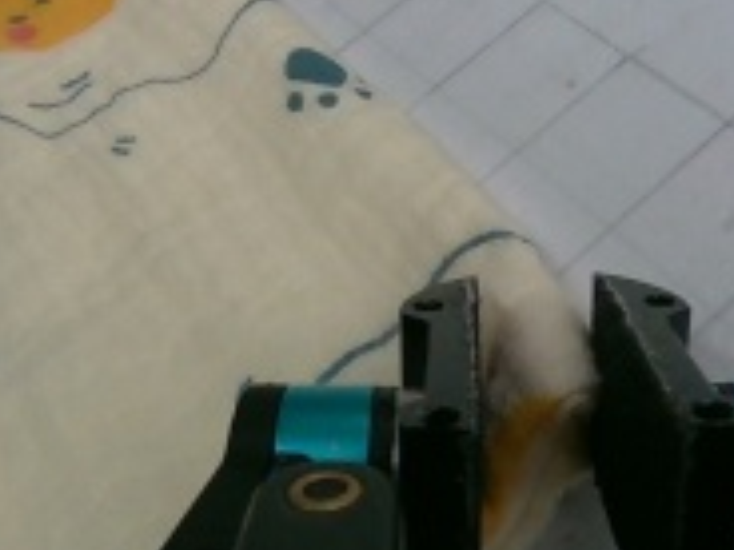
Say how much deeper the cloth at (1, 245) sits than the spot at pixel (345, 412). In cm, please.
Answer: 6.9 cm.
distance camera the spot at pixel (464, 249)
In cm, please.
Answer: 10.6 cm.
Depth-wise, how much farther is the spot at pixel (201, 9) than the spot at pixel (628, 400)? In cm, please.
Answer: 8.3 cm.
